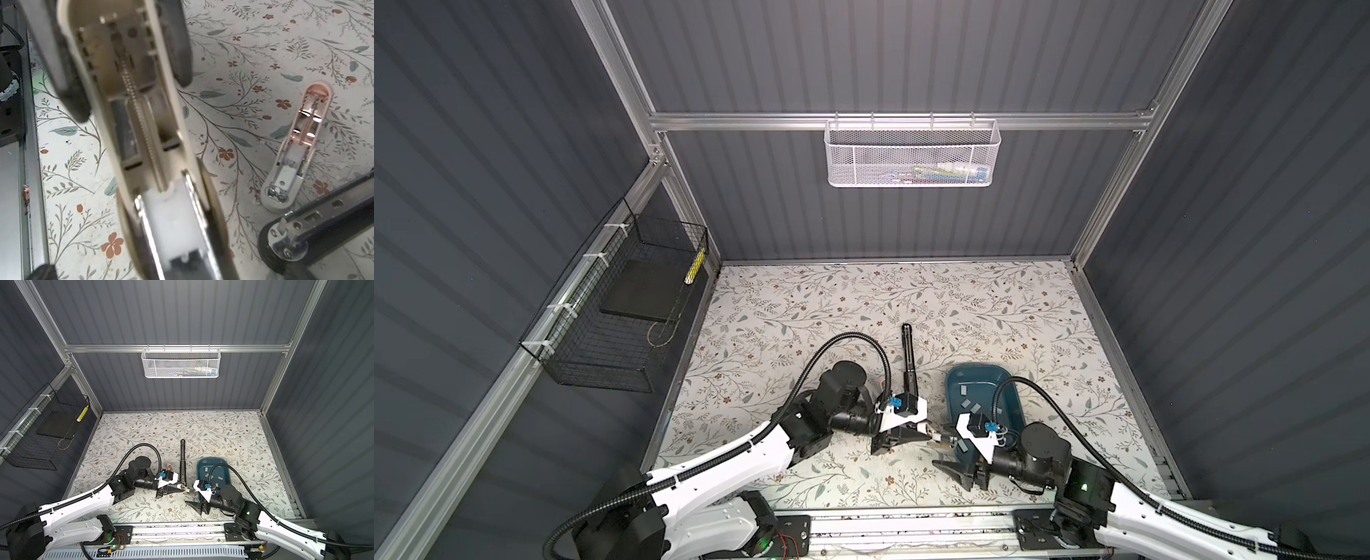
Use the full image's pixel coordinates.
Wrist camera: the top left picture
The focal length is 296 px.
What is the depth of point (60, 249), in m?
0.25
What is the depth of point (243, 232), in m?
0.24
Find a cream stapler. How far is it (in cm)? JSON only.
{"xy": [125, 110], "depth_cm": 7.8}
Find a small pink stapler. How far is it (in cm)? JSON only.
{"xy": [297, 148], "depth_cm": 26.5}
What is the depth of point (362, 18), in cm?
44.6
